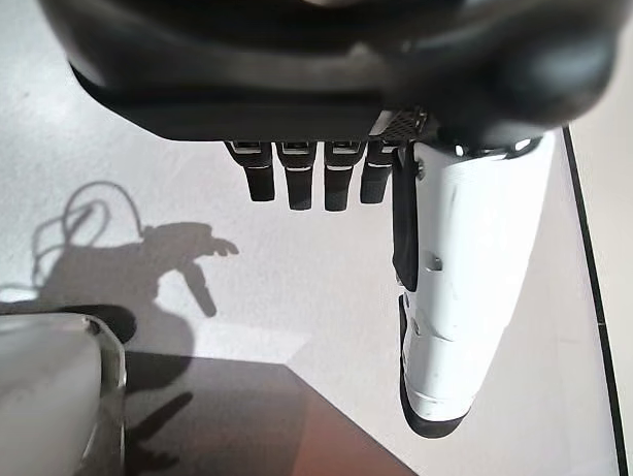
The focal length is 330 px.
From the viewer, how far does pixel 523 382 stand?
1.022 meters

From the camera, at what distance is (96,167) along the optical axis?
545 mm

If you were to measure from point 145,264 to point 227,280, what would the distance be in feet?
0.449

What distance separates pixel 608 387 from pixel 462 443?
853mm

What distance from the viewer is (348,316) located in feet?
2.450

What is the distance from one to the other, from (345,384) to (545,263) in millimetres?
970

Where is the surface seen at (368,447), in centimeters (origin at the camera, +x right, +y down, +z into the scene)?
(5.7, 22.7, 36.9)

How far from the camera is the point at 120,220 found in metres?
0.550

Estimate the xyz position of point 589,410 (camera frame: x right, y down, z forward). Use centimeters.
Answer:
(97.3, 61.4, 119.0)

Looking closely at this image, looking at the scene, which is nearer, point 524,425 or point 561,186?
point 524,425

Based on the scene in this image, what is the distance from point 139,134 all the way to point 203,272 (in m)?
0.266

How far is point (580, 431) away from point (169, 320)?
137.7 centimetres

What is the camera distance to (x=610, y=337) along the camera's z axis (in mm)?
1196

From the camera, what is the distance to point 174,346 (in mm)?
555

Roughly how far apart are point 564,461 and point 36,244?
1.474 meters

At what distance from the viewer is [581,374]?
122.1cm

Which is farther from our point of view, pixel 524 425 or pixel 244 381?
pixel 524 425

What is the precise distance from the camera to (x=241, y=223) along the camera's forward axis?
26.05 inches

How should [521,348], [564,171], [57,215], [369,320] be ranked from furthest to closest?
[564,171] > [521,348] > [369,320] > [57,215]

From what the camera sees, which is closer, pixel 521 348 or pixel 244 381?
pixel 244 381

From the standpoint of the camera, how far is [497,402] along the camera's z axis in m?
0.939

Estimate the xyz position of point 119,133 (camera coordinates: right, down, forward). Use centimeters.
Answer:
(-33.5, -17.7, 57.4)

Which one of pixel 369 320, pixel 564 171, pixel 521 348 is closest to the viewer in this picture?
pixel 369 320
